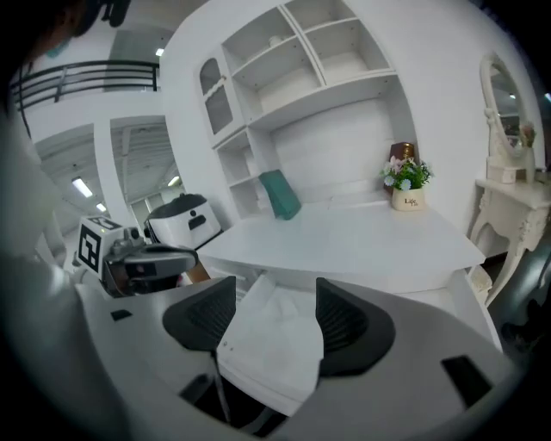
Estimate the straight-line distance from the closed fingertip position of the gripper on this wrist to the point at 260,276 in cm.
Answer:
31.8

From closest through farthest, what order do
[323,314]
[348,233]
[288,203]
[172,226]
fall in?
[323,314]
[348,233]
[288,203]
[172,226]

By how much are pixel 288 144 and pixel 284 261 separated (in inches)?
27.16

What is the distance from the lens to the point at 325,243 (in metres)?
0.38

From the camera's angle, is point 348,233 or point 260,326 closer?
point 260,326

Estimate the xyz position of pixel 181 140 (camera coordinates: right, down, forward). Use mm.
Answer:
(-1098, -889, 1180)

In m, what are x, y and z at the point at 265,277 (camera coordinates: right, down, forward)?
(-0.033, 0.190, 0.387)

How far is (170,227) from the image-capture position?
807 millimetres

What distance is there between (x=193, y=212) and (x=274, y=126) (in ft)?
2.81

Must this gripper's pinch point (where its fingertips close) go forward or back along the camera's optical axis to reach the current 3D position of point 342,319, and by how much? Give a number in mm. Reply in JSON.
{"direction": "back", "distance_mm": 49}

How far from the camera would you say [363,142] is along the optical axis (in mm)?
549

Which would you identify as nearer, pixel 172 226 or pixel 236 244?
pixel 236 244

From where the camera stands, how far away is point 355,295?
0.188ft

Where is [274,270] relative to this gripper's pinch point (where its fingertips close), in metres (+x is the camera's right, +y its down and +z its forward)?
(0.001, 0.100, 0.250)

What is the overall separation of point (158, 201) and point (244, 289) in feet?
19.23

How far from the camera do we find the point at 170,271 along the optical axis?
0.14m

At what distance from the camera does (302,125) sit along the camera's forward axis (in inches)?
25.61

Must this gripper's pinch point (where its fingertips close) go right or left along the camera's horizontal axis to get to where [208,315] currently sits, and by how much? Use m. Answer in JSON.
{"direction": "left", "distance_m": 0.029}

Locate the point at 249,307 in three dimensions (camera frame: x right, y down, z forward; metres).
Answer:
(-0.074, 0.246, 0.313)

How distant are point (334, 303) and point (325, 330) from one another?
0.100ft

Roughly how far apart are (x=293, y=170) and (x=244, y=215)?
17.22 inches

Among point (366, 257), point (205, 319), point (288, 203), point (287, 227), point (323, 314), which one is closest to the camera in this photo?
point (205, 319)

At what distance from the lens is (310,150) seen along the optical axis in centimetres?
69.6

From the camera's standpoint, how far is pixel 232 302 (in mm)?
84

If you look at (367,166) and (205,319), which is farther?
(367,166)

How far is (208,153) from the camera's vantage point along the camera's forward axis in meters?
1.05

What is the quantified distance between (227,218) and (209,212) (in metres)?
0.23
